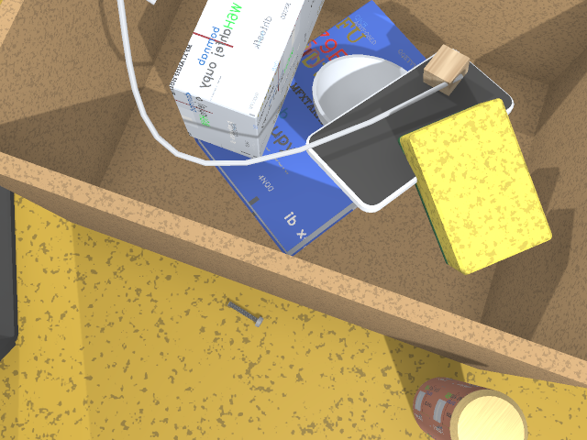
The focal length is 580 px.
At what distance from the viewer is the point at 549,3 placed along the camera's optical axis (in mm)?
466

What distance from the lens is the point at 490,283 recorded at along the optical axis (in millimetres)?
538

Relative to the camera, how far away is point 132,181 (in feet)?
1.829

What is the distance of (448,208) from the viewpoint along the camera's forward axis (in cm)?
37.3

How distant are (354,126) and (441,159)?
2.57 inches

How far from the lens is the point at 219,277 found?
542 mm

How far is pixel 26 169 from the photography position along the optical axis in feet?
1.097

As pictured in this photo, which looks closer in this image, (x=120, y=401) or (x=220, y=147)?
(x=220, y=147)

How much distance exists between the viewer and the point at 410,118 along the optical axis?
0.418 metres

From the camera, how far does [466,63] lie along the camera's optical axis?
41.4 centimetres

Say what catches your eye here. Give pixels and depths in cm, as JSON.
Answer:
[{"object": "block", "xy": [446, 69], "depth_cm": 41.4}, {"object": "sponge", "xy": [476, 187], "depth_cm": 37.2}, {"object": "phone", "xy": [376, 145], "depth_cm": 40.6}, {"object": "bolt", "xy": [247, 313], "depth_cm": 52.9}]

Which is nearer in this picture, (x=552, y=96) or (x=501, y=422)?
(x=501, y=422)

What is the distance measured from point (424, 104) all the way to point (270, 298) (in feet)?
0.744

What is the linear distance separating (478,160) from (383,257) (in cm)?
19.0

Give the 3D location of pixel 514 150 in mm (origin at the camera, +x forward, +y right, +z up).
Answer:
(370, 141, 44)

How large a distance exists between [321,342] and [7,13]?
0.354 meters

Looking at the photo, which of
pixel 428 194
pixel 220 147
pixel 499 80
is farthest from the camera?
pixel 499 80

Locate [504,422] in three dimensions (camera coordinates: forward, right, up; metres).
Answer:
(0.389, 0.142, -0.136)
